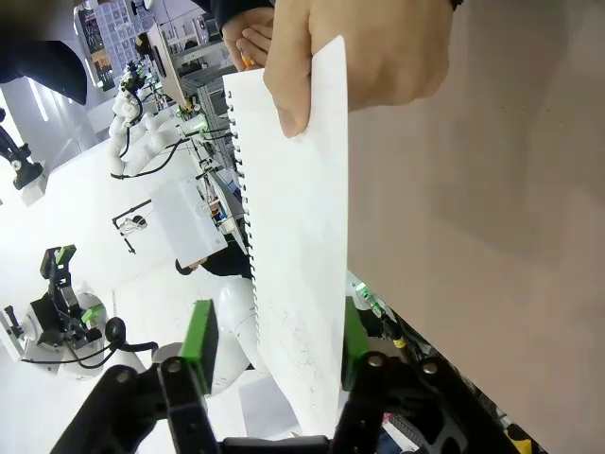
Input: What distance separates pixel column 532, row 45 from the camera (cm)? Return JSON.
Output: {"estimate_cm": 15.9}
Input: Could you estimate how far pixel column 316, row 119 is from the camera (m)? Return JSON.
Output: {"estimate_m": 0.138}
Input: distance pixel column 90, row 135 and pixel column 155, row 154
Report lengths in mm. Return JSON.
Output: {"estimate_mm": 3607}
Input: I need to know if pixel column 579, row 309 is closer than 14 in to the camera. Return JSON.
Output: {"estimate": true}
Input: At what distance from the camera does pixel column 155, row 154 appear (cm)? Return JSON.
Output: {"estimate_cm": 212.2}
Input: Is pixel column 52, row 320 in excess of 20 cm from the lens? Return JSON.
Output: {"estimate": true}
